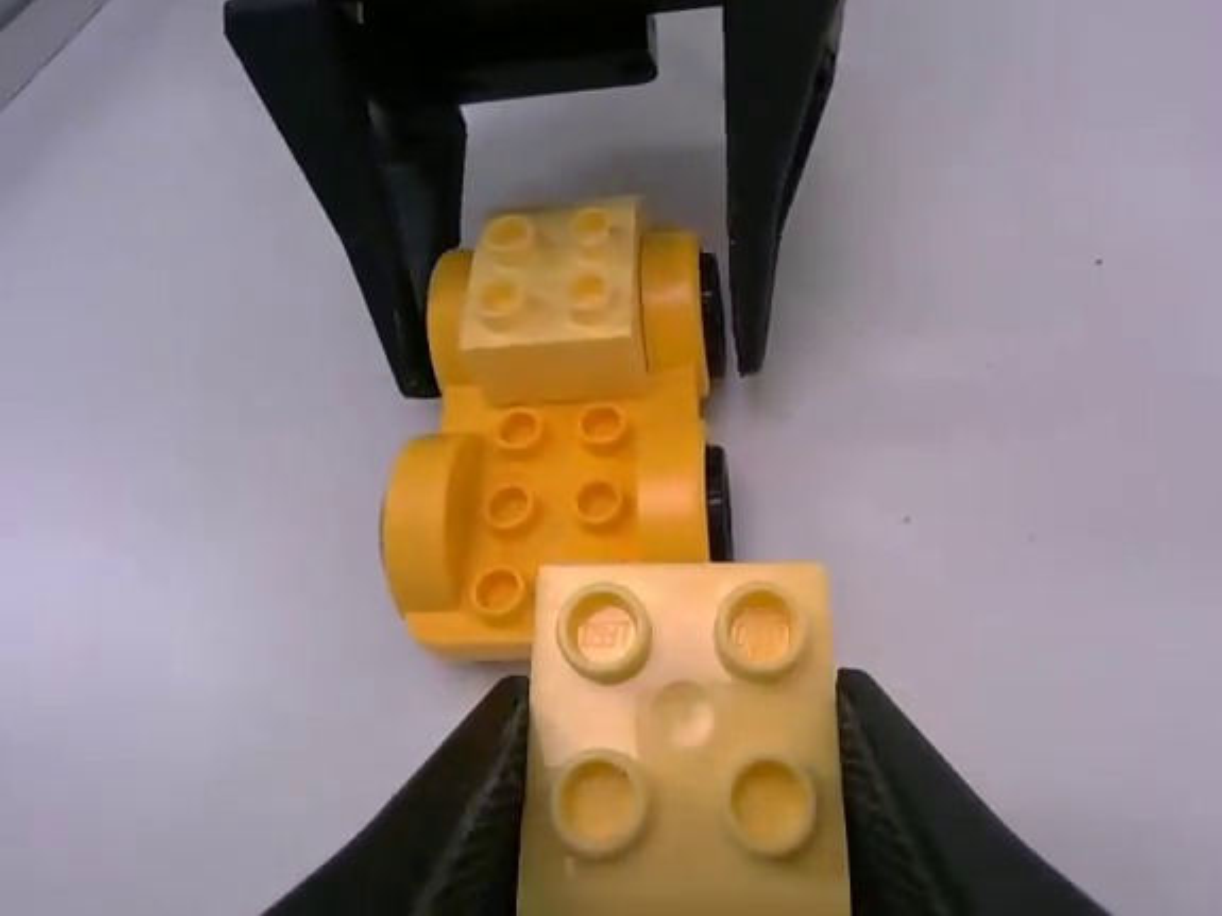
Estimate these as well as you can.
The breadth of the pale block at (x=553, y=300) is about 3 centimeters.
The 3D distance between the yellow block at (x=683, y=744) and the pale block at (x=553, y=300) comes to 9 centimeters.
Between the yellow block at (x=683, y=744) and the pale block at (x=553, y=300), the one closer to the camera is the yellow block.
